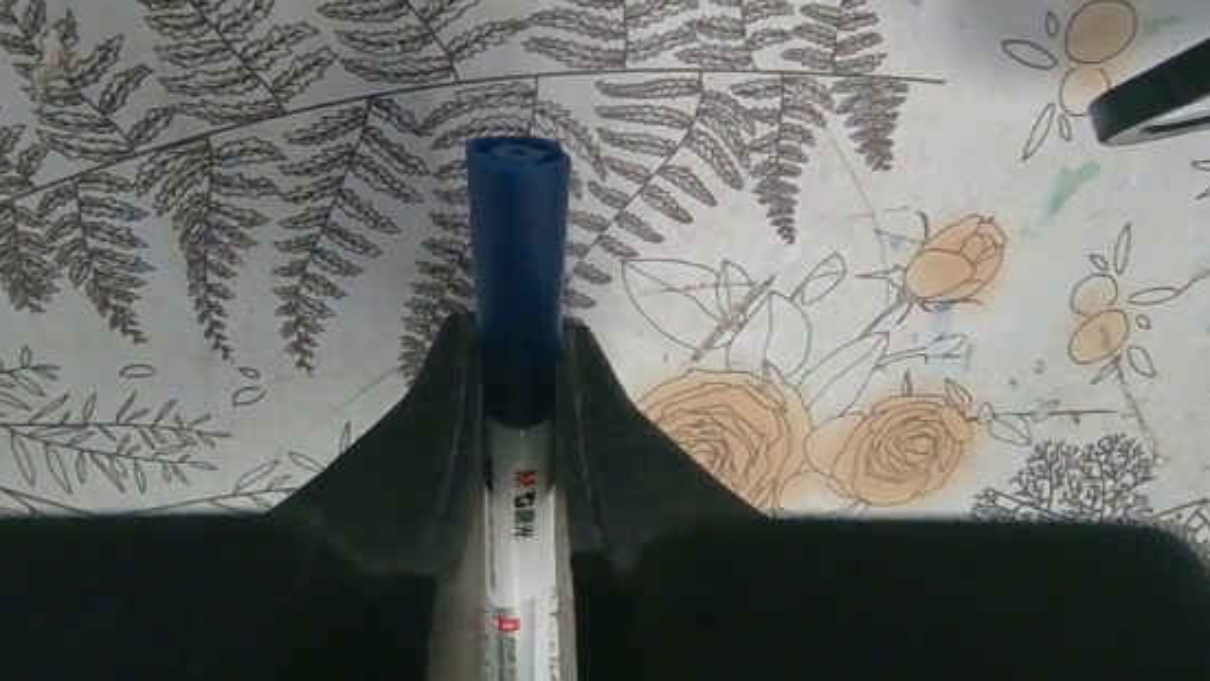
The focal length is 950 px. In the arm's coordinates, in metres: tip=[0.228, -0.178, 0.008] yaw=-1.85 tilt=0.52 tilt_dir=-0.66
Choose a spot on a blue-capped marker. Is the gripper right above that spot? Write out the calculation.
Blue-capped marker: at (517, 242)
Spot straight below the gripper: (524, 326)
Offset right in the image: about -0.006 m
Offset up in the image: about 0.029 m
Image right, in the arm's axes = (cos(yaw), sin(yaw)) = (cos(-1.85), sin(-1.85)) = (-0.276, -0.961)
Image up, in the arm's axes = (-sin(yaw), cos(yaw)) = (0.961, -0.276)
Move = offset right * image right + offset up * image up = -0.006 * (-0.276, -0.961) + 0.029 * (0.961, -0.276) = (0.030, -0.002) m
New position = tip + move = (0.228, -0.178) + (0.030, -0.002) = (0.258, -0.180) m
Distance to move = sqrt(0.030^2 + (-0.002)^2) = 0.030 m
Lined up (within 0.02 m)? 0.030 >= 0.02, so no
